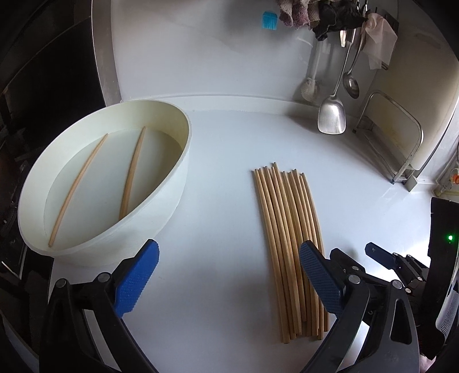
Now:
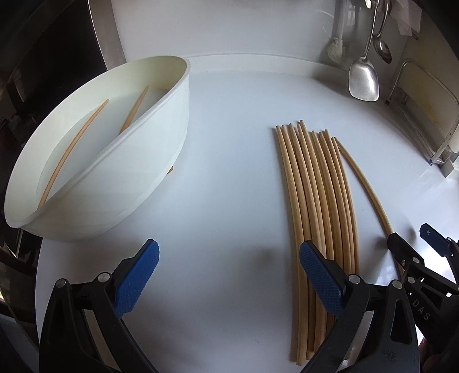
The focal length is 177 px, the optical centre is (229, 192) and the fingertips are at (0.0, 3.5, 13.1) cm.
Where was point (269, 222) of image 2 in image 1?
[249, 249]
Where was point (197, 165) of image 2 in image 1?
[193, 203]
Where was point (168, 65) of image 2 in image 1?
[164, 111]
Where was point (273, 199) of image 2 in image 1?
[253, 231]
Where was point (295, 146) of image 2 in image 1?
[270, 185]
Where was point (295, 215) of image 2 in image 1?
[270, 241]
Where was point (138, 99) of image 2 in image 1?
[138, 139]
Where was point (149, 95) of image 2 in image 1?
[147, 136]
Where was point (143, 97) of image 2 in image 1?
[142, 138]
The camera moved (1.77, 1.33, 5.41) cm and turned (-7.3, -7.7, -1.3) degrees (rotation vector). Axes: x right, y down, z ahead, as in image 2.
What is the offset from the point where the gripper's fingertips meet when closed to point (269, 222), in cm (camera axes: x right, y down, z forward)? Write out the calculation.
Same point in image 1: (249, 249)
Lens distortion: small
Without the rotation = (249, 249) rotated by (7.3, 7.7, 1.3) degrees = (272, 227)
Parallax in y = 227 - 222 = 5 px, too small to triangulate
Depth by eye ≈ 14.0 cm
Right of the camera = (x - centre x) × depth / focal length = (269 - 229) × 14.0 / 177 = 3.2 cm
Down from the camera = (y - centre y) × depth / focal length = (222 - 192) × 14.0 / 177 = 2.4 cm
From the fingertips = (right, down, depth) - fingertips = (3.2, 2.4, 14.0) - (0.0, 3.5, 13.1) = (3.2, -1.1, 0.9) cm
If I closed now, would that point be between the fingertips? maybe
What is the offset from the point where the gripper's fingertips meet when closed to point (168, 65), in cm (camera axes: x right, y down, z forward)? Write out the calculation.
Same point in image 1: (164, 111)
Lens distortion: too large to triangulate
Depth by eye ≈ 18.6 cm
Right of the camera ≈ -8.4 cm
Down from the camera ≈ -17.4 cm
From the fingertips = (right, down, depth) - fingertips = (-8.4, -17.4, 18.6) - (0.0, 3.5, 13.1) = (-8.4, -20.9, 5.5) cm
If I closed now, would that point be between the fingertips? no
